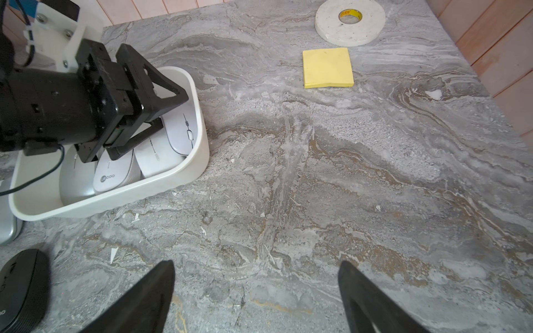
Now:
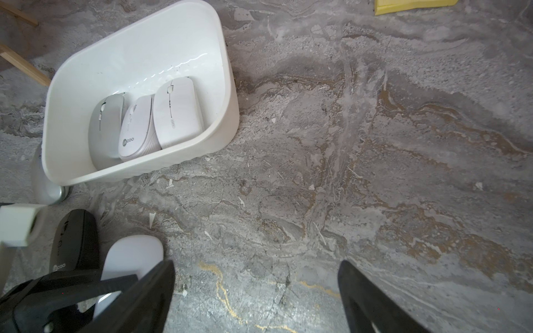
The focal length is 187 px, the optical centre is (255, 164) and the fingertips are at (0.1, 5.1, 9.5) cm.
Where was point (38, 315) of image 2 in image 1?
out of view
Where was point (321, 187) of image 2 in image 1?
[270, 214]
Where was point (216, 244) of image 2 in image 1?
[177, 273]
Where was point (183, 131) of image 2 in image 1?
[164, 163]
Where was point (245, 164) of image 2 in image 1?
[208, 197]
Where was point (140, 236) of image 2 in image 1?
[98, 272]
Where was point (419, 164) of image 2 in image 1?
[339, 193]
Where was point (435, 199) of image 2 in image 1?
[351, 219]
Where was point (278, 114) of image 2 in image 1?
[236, 156]
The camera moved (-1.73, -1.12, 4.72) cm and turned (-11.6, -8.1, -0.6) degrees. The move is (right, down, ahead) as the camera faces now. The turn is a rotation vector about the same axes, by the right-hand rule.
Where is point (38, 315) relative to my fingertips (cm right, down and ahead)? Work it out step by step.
In image 1: out of view, so can't triangulate
Depth by eye ≈ 14.4 cm
Right of the camera ≈ -16.8 cm
Down from the camera ≈ 11.0 cm
From the fingertips = (right, down, depth) - fingertips = (-16.8, 11.0, 14.4) - (0.1, 5.1, 9.5) = (-16.9, 5.9, 4.9) cm
Would the fingertips close on that exact spot? no
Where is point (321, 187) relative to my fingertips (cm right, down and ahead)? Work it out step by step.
In image 1: (270, 214)
Lens distortion: small
Corrected for the turn = (270, 214) rotated by (11.6, 8.1, 0.6) degrees = (296, 176)
Parallax in x = 296 - 321 = -25 px
Pixels from centre = 296 - 255 = 41 px
Depth = (focal length · move right - pixels from centre · move ahead) / parallax = (187 · (-1.73) - 41 · 4.72) / (-25) = (-323.51 - 193.52) / (-25) = -517.03 / (-25) = 20.7 cm
Right of the camera ≈ 7.4 cm
Down from the camera ≈ 2.4 cm
From the fingertips = (right, down, depth) - fingertips = (7.4, 2.4, 20.7) - (0.1, 5.1, 9.5) = (7.3, -2.7, 11.2) cm
Would the fingertips close on that exact spot? no
